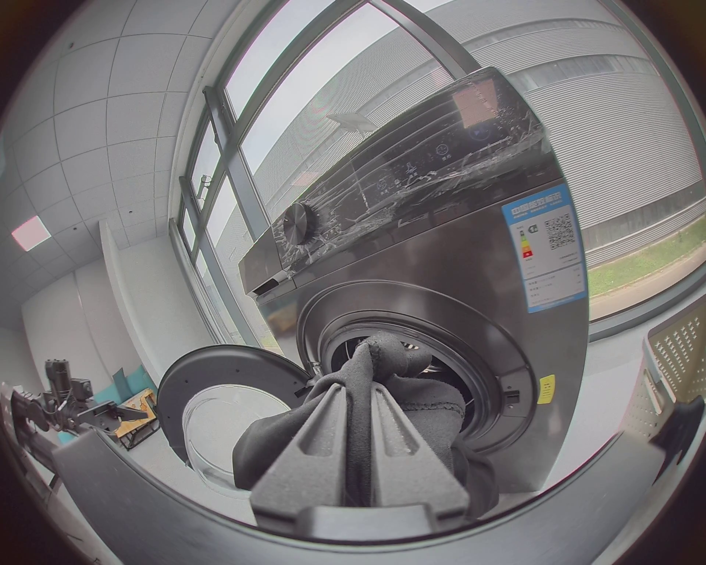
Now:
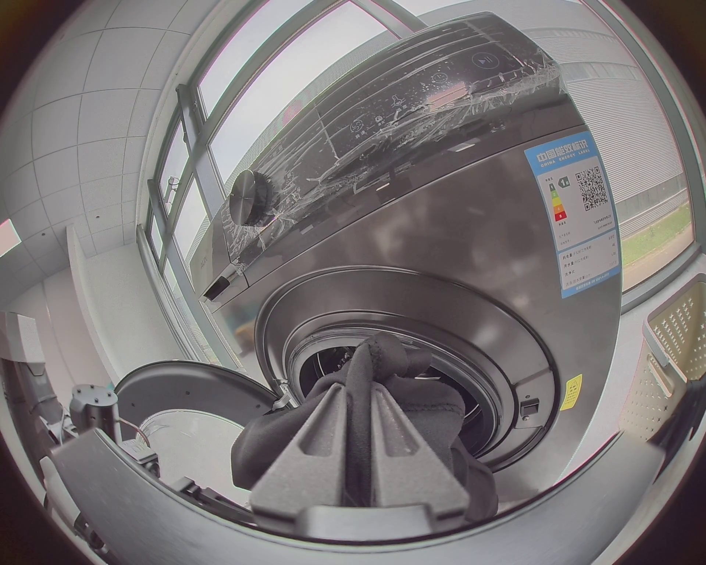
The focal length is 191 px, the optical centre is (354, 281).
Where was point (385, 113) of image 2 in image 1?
[401, 177]
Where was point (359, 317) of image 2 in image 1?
[381, 315]
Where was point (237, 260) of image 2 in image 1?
[288, 268]
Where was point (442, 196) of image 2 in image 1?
[439, 239]
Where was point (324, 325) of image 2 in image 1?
[353, 319]
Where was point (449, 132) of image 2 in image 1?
[446, 194]
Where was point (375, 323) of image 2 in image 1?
[392, 320]
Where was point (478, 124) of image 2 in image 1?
[467, 189]
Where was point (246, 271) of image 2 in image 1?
[294, 276]
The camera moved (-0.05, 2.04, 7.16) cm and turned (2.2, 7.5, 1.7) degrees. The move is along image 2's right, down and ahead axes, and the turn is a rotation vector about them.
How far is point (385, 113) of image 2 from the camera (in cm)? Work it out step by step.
Match in image 1: (401, 177)
Lens distortion: too large to triangulate
Depth by eye ≈ 10.4 cm
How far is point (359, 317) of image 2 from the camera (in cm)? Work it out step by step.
Match in image 1: (381, 315)
Lens distortion: small
With the camera's turn undone = (381, 315) rotated by (-2.2, -7.5, -1.7) degrees = (357, 322)
Parallax in y = 322 - 317 = 5 px, too small to triangulate
Depth by eye ≈ 19.2 cm
